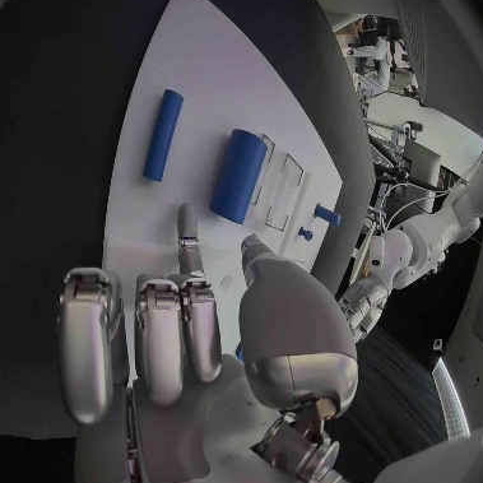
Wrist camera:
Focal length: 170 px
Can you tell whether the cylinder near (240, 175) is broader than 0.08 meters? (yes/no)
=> No
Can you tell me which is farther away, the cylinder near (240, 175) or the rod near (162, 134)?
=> The cylinder
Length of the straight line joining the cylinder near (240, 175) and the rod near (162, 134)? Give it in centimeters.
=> About 6.2 centimeters
